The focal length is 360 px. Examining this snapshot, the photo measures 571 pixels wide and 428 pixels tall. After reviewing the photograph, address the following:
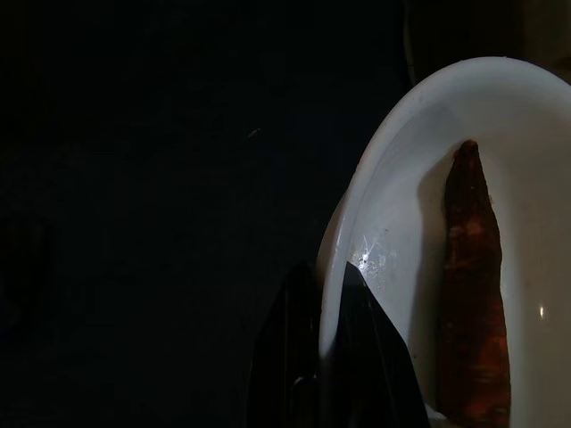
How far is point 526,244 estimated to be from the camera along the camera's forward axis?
149 mm

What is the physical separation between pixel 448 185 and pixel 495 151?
24 mm

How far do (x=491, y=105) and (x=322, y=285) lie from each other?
0.087 m

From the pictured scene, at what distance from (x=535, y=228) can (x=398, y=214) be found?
6.4cm

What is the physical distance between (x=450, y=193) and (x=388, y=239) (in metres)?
0.031

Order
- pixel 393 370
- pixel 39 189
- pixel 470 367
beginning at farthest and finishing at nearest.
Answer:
1. pixel 39 189
2. pixel 470 367
3. pixel 393 370

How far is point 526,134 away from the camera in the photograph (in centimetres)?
12.8

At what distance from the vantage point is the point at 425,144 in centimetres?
12.4

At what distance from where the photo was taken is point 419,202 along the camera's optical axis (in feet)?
0.432

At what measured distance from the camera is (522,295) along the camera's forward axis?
14.9 centimetres

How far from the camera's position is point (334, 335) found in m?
0.074

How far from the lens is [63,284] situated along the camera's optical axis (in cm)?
37.3

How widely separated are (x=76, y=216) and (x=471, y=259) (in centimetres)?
38.8

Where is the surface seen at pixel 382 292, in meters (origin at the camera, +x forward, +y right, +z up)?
(0.125, 0.033, -0.029)

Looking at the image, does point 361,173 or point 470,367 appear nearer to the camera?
point 361,173

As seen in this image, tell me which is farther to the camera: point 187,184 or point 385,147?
point 187,184

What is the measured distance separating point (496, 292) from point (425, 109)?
67 millimetres

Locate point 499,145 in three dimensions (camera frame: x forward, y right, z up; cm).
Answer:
(13.6, 8.0, 2.4)

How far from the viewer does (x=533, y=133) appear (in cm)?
12.7

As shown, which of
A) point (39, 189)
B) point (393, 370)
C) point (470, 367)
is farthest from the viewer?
point (39, 189)

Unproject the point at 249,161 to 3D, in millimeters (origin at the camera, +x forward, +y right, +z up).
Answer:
(473, -49, 62)

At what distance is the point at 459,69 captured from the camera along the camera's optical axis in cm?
9.9

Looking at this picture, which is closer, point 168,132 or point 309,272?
point 309,272
